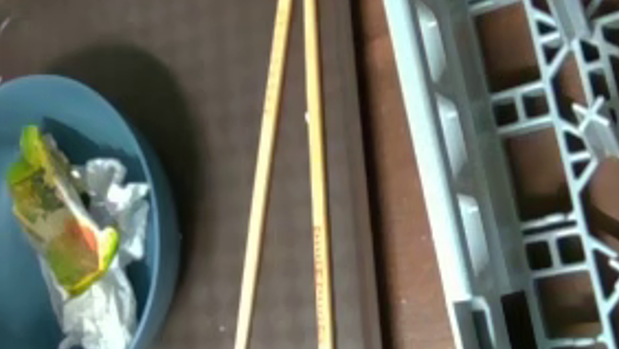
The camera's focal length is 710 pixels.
The camera sees the crumpled tissue at x=99, y=286 at a depth of 39.7 cm.
Measured from the camera, the closer of point x=198, y=332 and point x=556, y=3 is point x=556, y=3.
From the camera's viewpoint, the closer of point x=339, y=297 and point x=14, y=339 is point x=339, y=297.
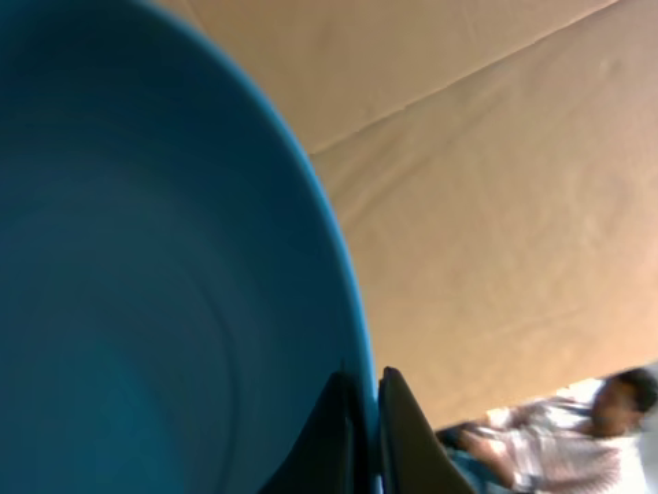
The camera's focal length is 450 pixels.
The camera sees point x=384, y=161 at a depth of 42.1 cm.
Measured from the camera, the closer of the blue plate at x=87, y=276 and point x=411, y=54 is the blue plate at x=87, y=276.
From the camera's viewpoint, the closer of point x=274, y=231 and point x=162, y=442 is point x=274, y=231.
